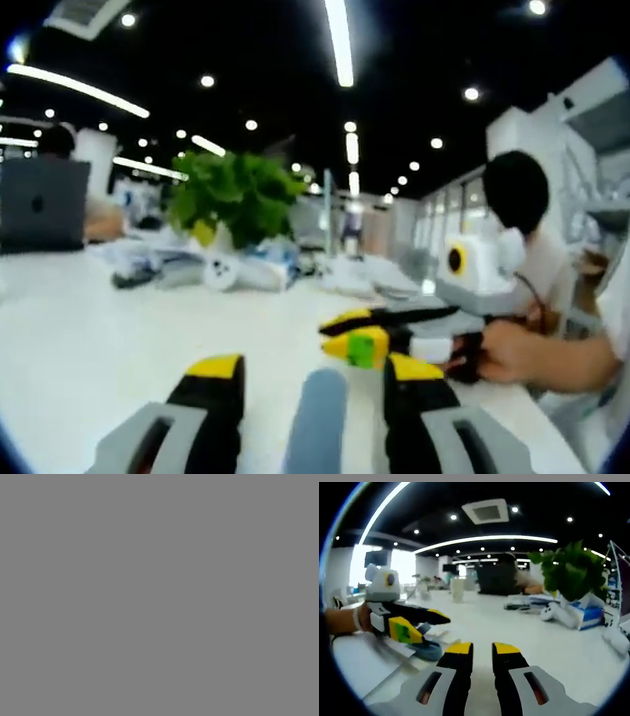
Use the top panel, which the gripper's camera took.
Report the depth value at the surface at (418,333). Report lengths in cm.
Depth: 14.7 cm.
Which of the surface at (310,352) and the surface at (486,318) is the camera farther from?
Looks like the surface at (310,352).
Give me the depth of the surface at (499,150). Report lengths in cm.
199.2 cm, roughly.
